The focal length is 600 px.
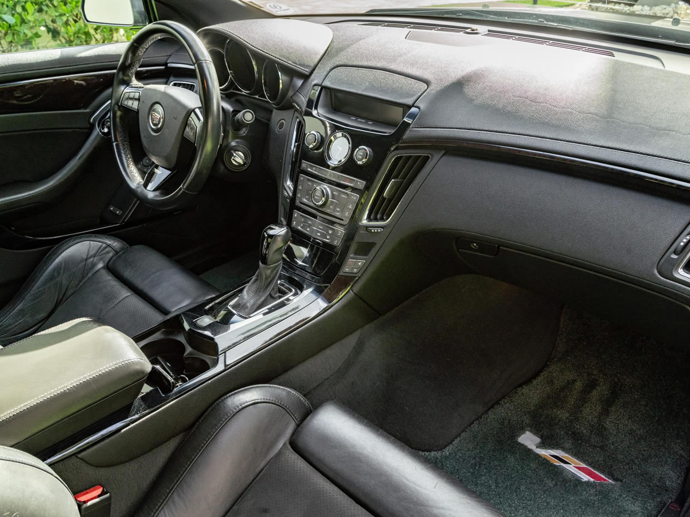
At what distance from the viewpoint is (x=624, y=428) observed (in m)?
1.73

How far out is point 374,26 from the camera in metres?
1.82

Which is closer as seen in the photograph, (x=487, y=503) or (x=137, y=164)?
(x=487, y=503)

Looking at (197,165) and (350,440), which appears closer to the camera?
(350,440)

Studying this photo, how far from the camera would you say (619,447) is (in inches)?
66.6

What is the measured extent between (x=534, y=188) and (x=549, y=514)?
876 mm

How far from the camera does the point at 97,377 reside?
1.04 meters

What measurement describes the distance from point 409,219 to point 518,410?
0.74 meters

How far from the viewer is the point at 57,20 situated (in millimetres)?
2155

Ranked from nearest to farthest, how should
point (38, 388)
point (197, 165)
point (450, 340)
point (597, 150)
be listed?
point (38, 388)
point (597, 150)
point (197, 165)
point (450, 340)

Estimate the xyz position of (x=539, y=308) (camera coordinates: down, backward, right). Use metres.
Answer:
(0.17, -1.95, 0.64)

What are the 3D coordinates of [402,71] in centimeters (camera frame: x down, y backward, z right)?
(-48, -152, 15)

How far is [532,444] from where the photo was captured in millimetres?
1736

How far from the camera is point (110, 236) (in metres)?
1.93

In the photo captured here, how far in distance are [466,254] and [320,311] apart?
0.41 metres

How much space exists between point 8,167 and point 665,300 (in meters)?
1.96

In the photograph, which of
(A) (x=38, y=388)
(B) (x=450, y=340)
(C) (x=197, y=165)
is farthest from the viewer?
(B) (x=450, y=340)

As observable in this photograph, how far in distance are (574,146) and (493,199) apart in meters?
0.21

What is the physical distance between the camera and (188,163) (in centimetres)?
171

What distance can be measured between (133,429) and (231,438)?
0.20m

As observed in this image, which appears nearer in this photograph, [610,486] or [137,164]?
[610,486]

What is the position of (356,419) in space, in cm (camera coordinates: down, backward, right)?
(35, -128, 3)

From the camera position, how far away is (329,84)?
1.63 m
